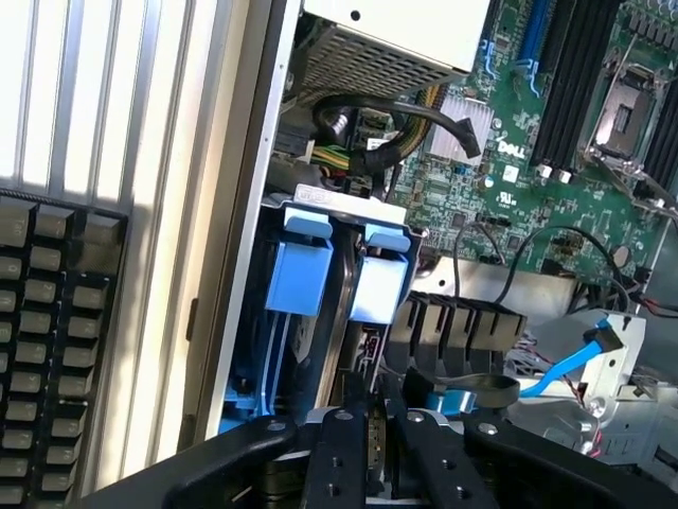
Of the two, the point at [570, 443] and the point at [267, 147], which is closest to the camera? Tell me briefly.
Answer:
Pretty sure it's the point at [267, 147].
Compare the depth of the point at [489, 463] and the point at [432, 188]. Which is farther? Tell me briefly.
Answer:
The farther one is the point at [432, 188].
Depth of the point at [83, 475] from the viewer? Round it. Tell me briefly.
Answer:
Its depth is about 29 cm.
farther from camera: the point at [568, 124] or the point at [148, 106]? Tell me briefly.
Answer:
I think the point at [568, 124].
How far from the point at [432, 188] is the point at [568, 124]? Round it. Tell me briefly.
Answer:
I get 13 cm.
